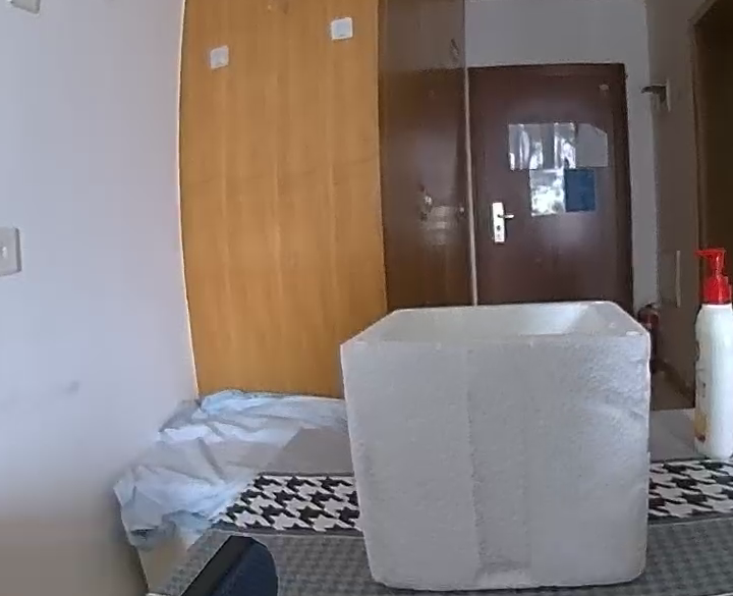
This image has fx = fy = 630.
Question: Check which of point (255,505) and point (595,201) is farther from the camera.
Answer: point (595,201)

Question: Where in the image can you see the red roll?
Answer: Red roll not visible

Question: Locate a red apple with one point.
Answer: Not in view

Question: Where in the image do you see a crumpled pale blue cloth, and how far from the camera (in metres)?
Answer: (224,453), 1.42 m

Question: Can the camera see the white foam box right now? Answer yes or no.
Answer: Yes

